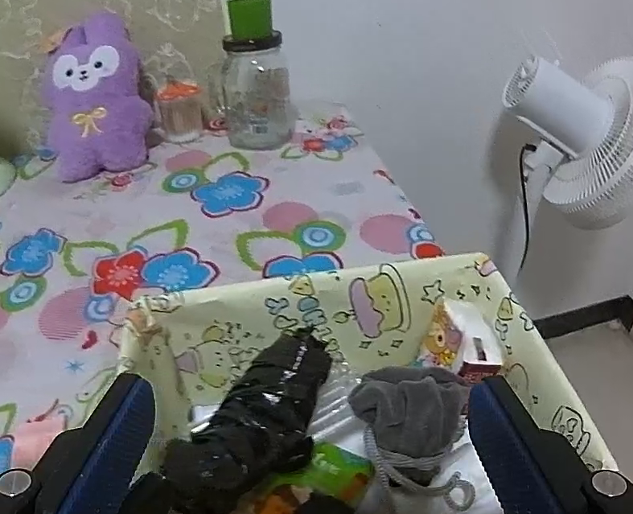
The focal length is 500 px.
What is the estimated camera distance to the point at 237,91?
567 mm

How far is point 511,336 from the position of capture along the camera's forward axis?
23.0cm

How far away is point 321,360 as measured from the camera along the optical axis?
239 mm

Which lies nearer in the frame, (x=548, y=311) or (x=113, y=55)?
(x=113, y=55)

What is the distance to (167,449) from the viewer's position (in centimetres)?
21.3

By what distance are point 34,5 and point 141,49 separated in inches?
7.01

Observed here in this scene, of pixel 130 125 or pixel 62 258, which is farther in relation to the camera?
pixel 130 125

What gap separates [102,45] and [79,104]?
9.0cm

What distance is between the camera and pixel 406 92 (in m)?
0.755

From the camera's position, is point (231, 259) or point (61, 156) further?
point (61, 156)

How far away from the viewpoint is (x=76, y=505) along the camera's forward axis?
7.0 centimetres

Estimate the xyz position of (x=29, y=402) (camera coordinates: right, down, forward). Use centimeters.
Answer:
(-20.8, 10.6, 30.6)

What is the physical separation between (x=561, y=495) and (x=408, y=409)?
0.483 ft

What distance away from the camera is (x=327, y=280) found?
256 mm

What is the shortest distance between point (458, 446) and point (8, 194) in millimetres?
607

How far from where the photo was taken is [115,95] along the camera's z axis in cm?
55.5

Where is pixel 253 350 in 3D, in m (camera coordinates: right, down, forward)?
(-0.034, 0.051, 0.269)

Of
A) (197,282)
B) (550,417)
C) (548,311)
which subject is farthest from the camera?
(548,311)

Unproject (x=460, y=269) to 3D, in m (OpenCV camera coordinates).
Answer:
(0.079, 0.007, 0.265)

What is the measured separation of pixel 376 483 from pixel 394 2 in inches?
25.97

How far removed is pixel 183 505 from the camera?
180mm

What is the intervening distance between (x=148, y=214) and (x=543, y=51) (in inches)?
27.51

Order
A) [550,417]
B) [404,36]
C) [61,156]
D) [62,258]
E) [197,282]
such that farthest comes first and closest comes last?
[404,36] > [61,156] > [62,258] > [197,282] > [550,417]
